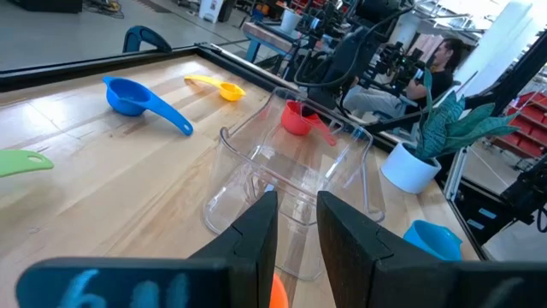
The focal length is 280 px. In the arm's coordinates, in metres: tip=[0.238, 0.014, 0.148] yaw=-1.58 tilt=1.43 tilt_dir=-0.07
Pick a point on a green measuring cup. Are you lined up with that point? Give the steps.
Green measuring cup: pixel (20, 161)
Going straight down, the gripper lands: below the image
Error right in the image ~ -0.195 m
Error up in the image ~ 0.118 m
Image right, in the arm's axes = (cos(yaw), sin(yaw)) = (cos(-1.58), sin(-1.58)) = (-0.009, -1.000)
Image up, in the arm's axes = (-sin(yaw), cos(yaw)) = (1.000, -0.009)
Move = error right * image right + error up * image up = -0.195 * (-0.009, -1.000) + 0.118 * (1.000, -0.009) = (0.120, 0.194) m
Goal = tip + move = (0.238, 0.014) + (0.120, 0.194) = (0.358, 0.208) m
Distance to move = sqrt(0.120**2 + 0.194**2) = 0.228 m
Lined up (within 0.02 m)? 0.228 >= 0.02, so no
